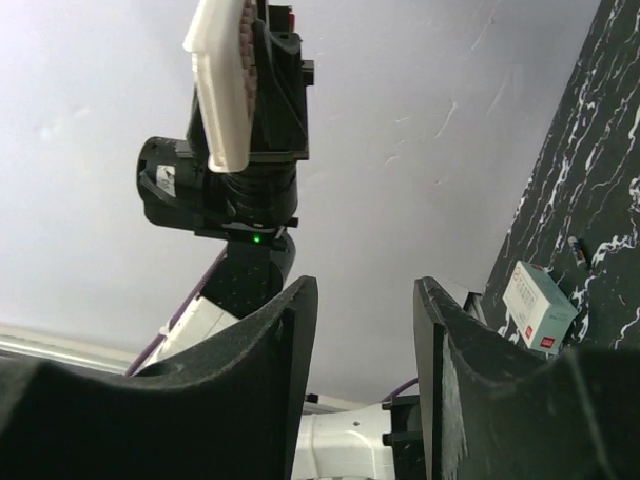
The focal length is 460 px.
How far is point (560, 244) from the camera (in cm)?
54.2
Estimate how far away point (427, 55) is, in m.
0.64
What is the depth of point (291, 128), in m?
0.27
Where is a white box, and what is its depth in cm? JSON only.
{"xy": [542, 310], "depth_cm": 47.2}
